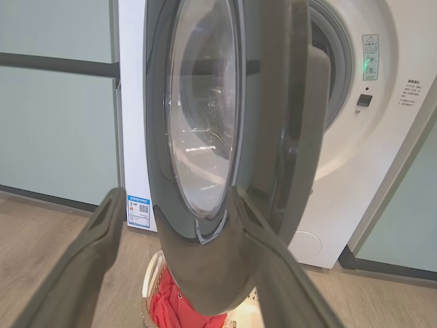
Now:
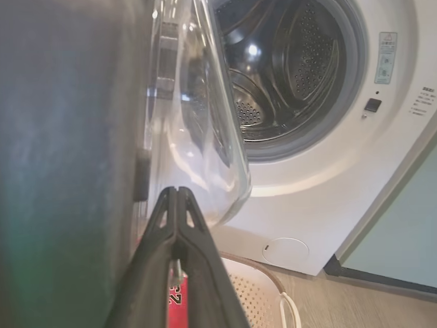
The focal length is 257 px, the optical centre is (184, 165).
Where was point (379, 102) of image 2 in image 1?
[369, 97]
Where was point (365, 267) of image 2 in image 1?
[379, 257]
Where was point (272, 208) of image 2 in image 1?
hidden
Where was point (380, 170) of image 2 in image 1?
[379, 159]
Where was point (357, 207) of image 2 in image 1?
[362, 197]
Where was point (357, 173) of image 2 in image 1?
[358, 164]
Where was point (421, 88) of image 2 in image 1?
[406, 80]
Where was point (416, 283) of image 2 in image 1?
[433, 272]
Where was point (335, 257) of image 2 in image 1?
[348, 248]
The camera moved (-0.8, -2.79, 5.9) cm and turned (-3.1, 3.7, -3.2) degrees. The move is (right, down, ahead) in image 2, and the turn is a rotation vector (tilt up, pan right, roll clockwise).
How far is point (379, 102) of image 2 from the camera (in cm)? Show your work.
In image 1: (369, 97)
Lens distortion: too large to triangulate
Depth ≈ 43.7 cm
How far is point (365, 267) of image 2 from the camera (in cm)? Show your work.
In image 1: (379, 257)
Lens distortion: too large to triangulate
Depth ≈ 63.7 cm
